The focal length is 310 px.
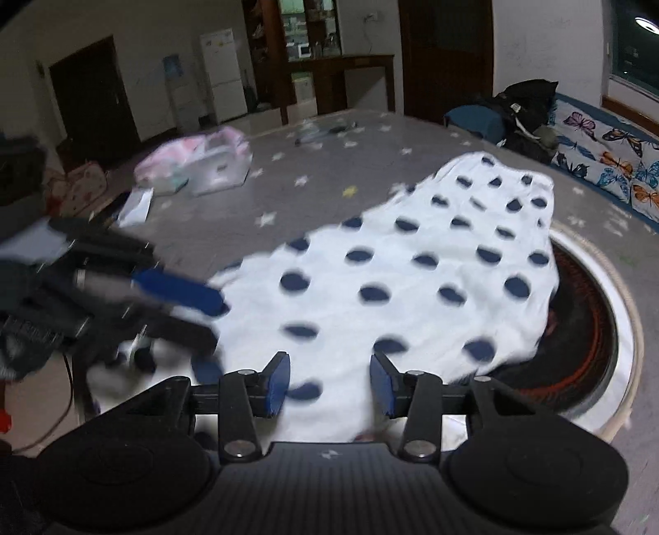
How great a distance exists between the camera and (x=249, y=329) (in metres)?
0.194

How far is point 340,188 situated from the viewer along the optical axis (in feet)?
1.235

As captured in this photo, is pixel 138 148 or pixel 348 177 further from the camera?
pixel 138 148

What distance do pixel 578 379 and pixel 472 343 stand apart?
98 millimetres

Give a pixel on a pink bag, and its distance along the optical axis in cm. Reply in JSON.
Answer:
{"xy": [198, 160], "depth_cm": 37.8}

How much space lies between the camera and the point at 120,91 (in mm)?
3044

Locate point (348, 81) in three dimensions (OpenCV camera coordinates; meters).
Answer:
(0.204, -2.148, 2.699)

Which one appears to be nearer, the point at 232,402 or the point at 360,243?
the point at 232,402

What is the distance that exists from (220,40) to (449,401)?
4880 mm

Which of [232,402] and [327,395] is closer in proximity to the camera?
[232,402]

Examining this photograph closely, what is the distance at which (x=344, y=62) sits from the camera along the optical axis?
2.004 metres

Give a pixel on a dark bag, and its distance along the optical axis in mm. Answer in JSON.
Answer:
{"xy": [523, 110], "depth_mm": 1158}

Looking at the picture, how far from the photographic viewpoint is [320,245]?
26.4 cm

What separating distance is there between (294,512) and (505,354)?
0.184 m

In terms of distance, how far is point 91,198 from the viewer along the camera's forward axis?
2.438 m

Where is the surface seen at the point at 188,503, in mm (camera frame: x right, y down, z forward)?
(-25, 39, 40)

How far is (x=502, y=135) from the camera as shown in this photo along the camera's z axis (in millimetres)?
1225

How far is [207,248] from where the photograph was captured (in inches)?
12.28

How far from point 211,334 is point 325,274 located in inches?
4.12

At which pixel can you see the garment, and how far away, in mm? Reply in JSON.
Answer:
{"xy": [412, 280], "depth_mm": 233}
